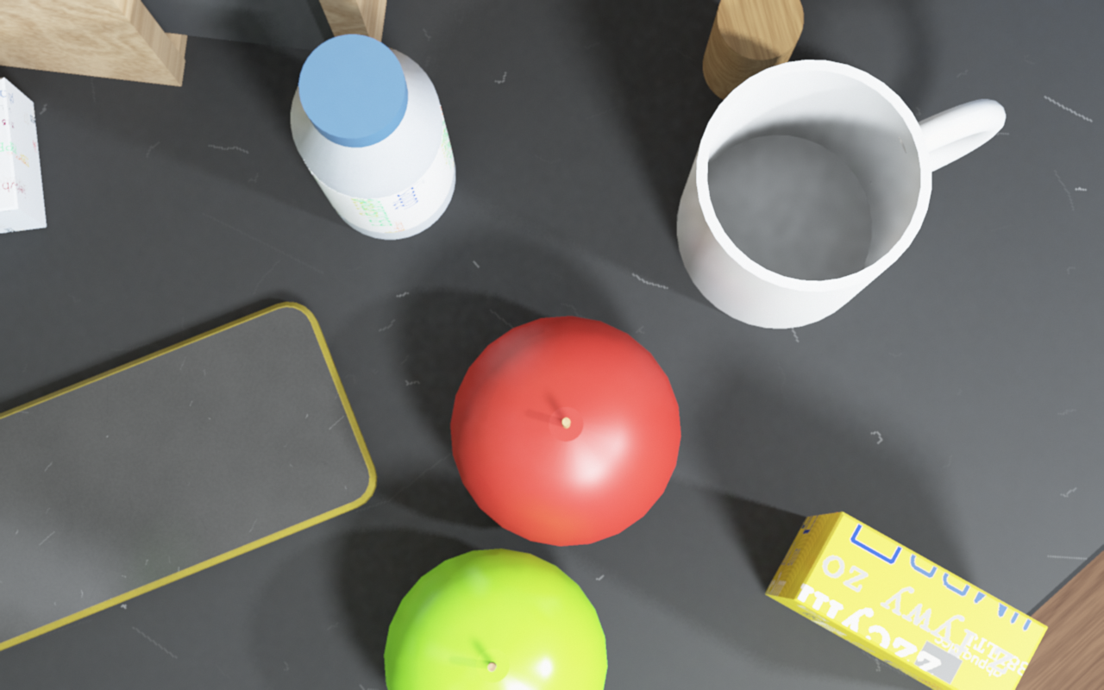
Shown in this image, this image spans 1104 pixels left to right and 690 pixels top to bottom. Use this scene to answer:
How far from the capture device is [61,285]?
0.683 metres

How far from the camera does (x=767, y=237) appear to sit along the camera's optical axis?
68.0 cm

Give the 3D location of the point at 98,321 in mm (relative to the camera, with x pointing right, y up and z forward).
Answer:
(-157, 8, 682)

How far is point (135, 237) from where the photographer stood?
685 millimetres

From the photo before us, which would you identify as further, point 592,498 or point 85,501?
point 85,501

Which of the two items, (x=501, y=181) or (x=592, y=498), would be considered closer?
(x=592, y=498)

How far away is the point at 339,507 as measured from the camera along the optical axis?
0.667 m

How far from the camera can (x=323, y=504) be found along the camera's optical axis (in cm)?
66.6

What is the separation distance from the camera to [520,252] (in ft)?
2.243

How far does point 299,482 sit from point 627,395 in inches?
4.92

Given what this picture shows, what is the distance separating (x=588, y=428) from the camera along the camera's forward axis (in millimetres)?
609

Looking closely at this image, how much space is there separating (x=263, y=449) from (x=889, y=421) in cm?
21.4

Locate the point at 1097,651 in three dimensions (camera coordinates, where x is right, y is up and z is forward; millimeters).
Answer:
(405, -227, 1461)

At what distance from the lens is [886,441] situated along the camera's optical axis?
2.220 feet

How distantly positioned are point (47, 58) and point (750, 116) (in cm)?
23.9

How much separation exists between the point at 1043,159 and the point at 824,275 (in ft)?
0.288
